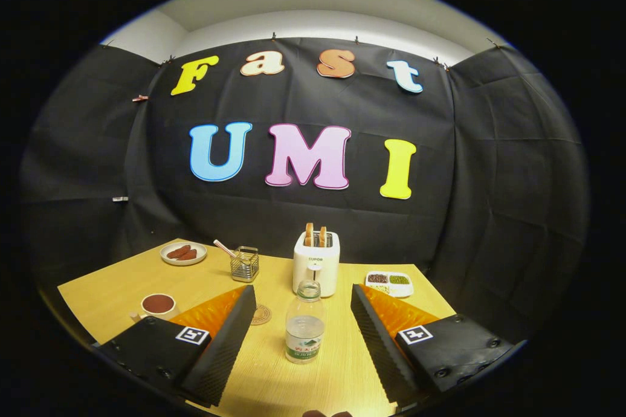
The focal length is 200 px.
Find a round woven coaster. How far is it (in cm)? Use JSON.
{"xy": [261, 316], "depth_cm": 38.9}
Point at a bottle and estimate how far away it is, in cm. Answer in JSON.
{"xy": [304, 325], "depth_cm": 21.0}
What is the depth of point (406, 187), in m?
0.79
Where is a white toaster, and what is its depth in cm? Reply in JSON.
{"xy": [315, 260], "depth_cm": 47.4}
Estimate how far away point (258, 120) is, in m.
0.79
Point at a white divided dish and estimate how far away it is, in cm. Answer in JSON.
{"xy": [401, 290], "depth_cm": 49.2}
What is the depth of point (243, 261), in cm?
55.3
